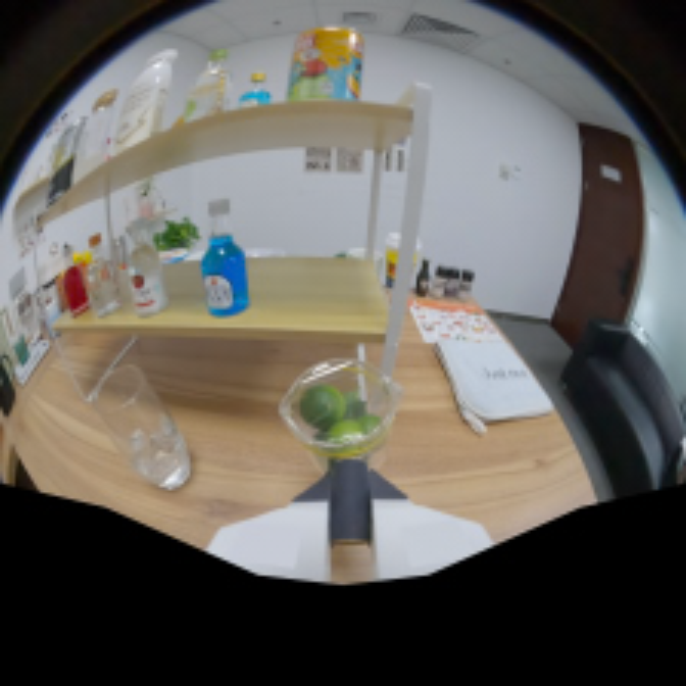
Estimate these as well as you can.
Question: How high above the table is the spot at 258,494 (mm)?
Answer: 0mm

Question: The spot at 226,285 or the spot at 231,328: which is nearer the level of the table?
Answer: the spot at 231,328

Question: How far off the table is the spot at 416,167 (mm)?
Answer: 283mm

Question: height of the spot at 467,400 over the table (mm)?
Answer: 21mm

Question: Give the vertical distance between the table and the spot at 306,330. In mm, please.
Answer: 158mm

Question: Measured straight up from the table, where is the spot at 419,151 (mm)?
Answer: 295mm

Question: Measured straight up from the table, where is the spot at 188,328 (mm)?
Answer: 157mm

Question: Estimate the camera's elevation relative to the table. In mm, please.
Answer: 268mm

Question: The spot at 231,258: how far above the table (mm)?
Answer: 210mm

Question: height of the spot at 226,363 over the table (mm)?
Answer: 0mm

